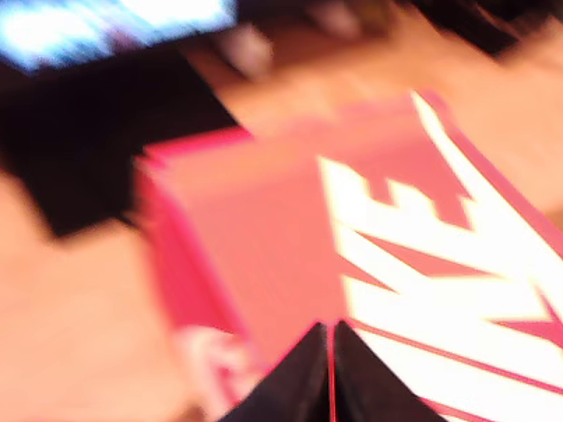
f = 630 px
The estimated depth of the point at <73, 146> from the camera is 20.1 inches.
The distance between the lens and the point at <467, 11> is 26.8 inches.
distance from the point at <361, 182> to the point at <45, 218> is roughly 9.2 inches
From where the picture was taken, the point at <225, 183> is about 14.1 inches away.
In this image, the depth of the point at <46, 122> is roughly 20.5 inches.
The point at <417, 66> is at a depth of 25.9 inches.
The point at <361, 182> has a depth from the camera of 15.0 inches.
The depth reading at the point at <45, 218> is 18.3 inches.
